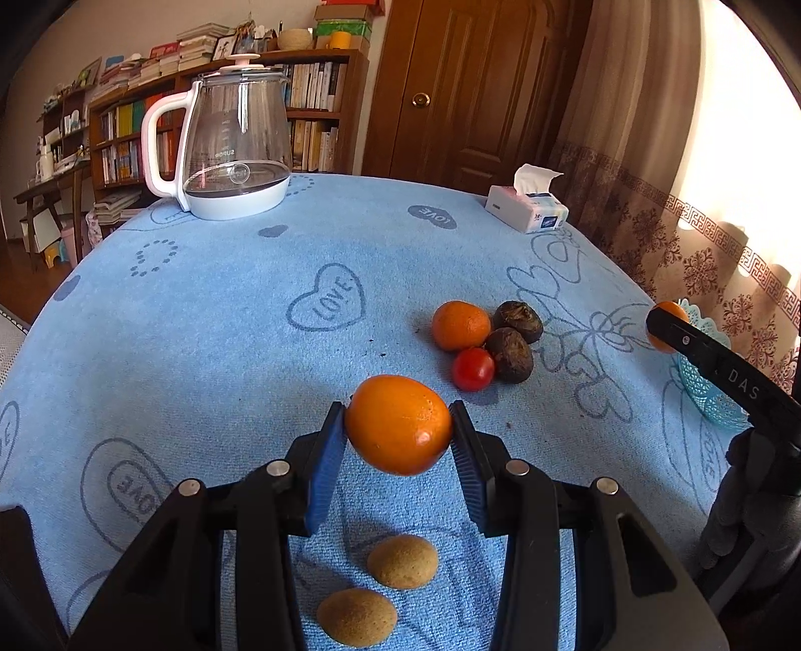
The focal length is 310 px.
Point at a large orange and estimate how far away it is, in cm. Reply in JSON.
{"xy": [655, 340], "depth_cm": 15.6}
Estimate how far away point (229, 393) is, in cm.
15.5
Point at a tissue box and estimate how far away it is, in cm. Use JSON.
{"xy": [529, 213], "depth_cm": 40.8}
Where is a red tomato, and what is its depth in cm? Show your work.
Location: (471, 371)
Edges: (473, 347), (473, 391)
Size in pixels = 391 - 347 = 44 px
Actual size ≈ 2.7 cm
Distance from the camera = focal length · actual size / size in pixels = 310 · 2.7 / 44 = 19.0 cm
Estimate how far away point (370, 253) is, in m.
0.293
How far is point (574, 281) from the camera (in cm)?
34.0
